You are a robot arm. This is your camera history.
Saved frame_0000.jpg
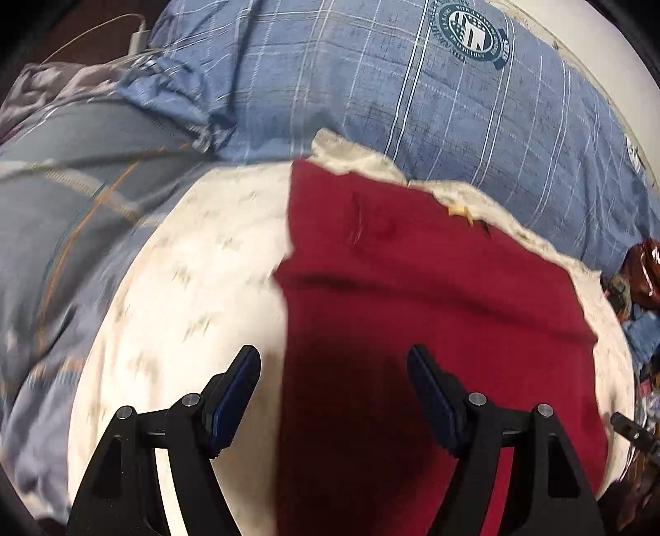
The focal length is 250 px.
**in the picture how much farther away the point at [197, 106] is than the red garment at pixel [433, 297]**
6.6 centimetres

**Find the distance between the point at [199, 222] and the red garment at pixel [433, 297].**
22.0 centimetres

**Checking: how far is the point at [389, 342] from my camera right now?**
16.1 centimetres

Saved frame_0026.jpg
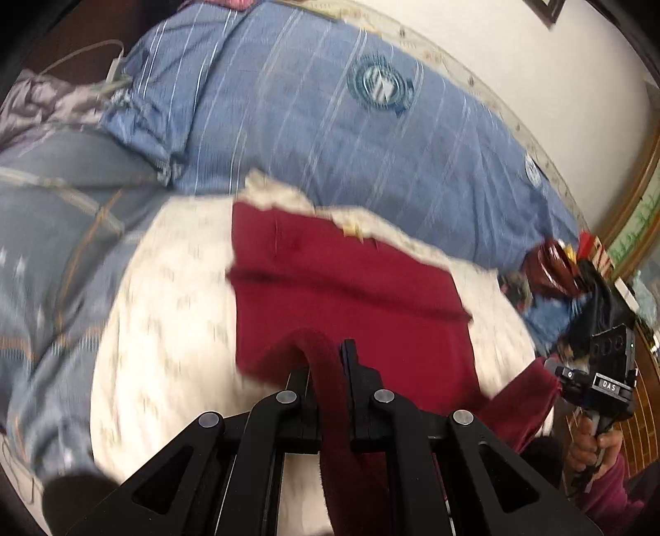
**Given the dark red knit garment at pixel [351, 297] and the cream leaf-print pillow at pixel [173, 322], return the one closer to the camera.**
the cream leaf-print pillow

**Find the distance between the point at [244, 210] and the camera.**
41.4 centimetres

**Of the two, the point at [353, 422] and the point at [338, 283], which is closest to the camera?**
the point at [353, 422]

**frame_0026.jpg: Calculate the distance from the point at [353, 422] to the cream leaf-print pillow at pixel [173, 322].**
25.6 centimetres

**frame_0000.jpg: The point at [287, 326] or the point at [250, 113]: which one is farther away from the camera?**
the point at [250, 113]

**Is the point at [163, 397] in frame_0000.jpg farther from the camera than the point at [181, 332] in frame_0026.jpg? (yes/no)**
no

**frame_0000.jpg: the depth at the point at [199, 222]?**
21.5 centimetres

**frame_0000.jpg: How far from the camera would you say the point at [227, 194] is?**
24.9 centimetres

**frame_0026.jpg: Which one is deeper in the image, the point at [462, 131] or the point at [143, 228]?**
the point at [462, 131]

